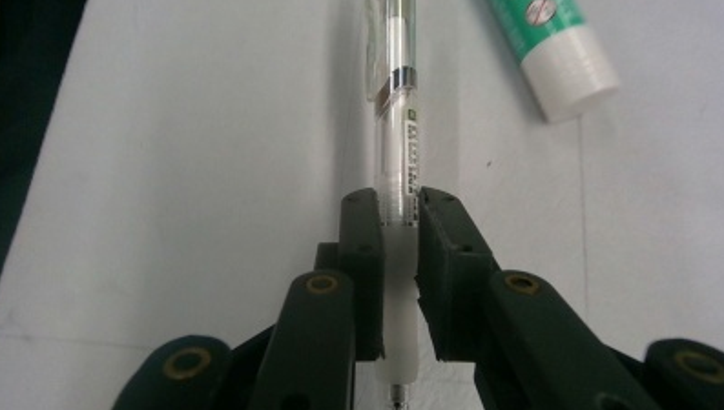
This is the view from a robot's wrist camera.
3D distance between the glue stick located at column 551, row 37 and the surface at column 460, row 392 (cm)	13
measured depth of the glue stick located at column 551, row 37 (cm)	14
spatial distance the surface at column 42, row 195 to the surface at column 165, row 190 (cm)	4
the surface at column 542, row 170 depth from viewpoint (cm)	15
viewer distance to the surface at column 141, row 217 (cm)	14
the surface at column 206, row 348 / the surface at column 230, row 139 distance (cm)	10
